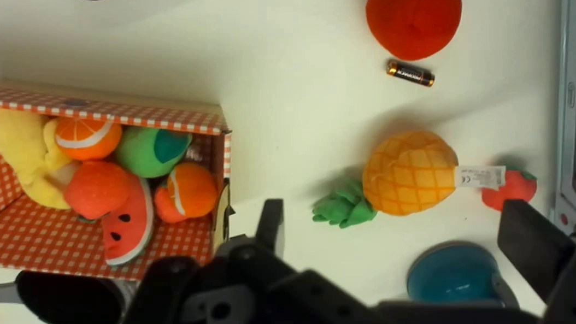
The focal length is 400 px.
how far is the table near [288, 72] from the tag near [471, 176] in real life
Approx. 8.4 in

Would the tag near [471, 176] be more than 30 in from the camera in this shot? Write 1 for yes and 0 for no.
0

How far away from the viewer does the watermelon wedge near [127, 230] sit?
Approx. 16.5 in

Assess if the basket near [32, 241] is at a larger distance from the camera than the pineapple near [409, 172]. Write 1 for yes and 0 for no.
1

